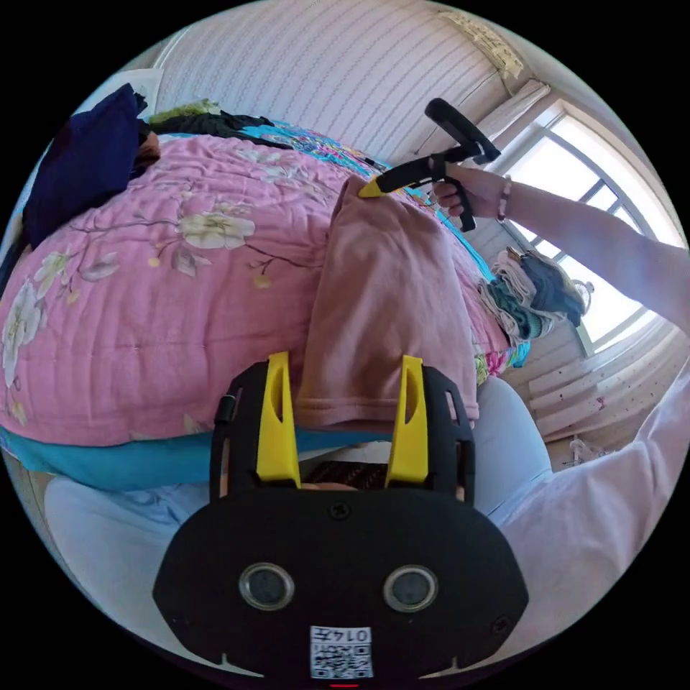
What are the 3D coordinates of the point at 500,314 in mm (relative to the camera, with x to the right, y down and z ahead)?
(507, -124, 557)

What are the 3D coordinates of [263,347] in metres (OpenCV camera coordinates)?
(-0.073, -0.004, 0.163)

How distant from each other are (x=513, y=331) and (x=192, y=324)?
0.776 m

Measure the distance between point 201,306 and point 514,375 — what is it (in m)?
1.921

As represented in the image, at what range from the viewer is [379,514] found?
4.4 cm

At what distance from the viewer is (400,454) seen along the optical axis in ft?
0.218

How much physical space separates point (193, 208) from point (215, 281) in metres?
0.142

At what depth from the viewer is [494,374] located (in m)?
0.523

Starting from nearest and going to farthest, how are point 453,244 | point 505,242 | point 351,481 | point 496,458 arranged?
point 496,458 → point 351,481 → point 453,244 → point 505,242

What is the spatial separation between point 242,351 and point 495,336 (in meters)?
0.615

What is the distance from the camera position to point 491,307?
1.907ft

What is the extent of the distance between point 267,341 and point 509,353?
74.3 cm

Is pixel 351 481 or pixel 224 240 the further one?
pixel 351 481

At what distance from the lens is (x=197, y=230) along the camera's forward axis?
0.165m

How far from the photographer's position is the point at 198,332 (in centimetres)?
13.7

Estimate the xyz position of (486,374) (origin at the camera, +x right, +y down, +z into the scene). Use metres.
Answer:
(0.327, 0.053, 0.415)

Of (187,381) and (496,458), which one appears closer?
(187,381)

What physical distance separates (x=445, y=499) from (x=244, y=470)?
0.067 m

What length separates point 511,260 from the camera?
0.583 metres

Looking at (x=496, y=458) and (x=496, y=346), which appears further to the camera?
(x=496, y=346)

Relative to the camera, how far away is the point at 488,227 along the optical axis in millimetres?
1351

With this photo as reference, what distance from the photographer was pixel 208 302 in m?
0.149

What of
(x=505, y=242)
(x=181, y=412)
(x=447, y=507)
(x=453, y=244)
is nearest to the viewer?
(x=447, y=507)
